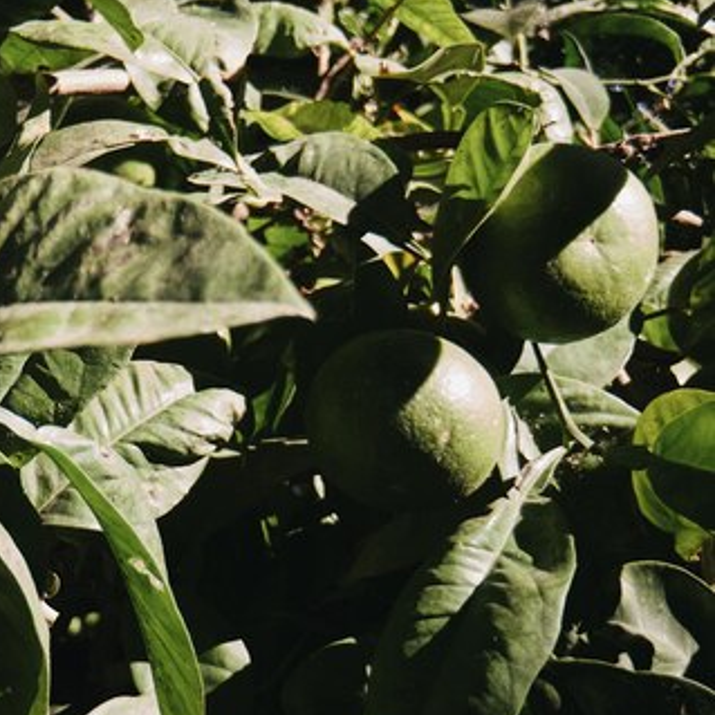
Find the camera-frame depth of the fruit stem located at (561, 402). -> 0.678 m
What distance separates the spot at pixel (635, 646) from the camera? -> 0.660 m
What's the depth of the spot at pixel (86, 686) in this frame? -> 0.718 m
